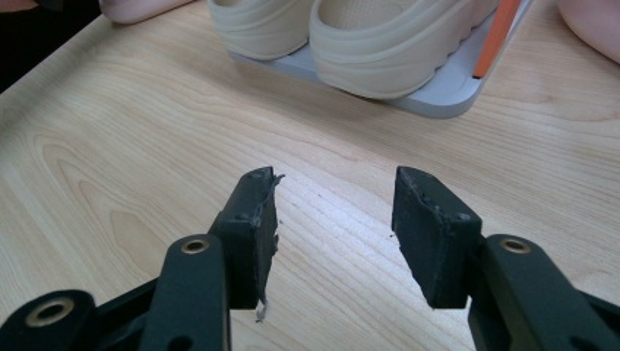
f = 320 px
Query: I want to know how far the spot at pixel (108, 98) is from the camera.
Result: Around 33.6 centimetres.
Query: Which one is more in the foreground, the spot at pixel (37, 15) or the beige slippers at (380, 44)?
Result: The beige slippers at (380, 44) is closer.
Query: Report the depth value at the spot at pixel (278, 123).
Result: It's roughly 25.1 centimetres from the lens.
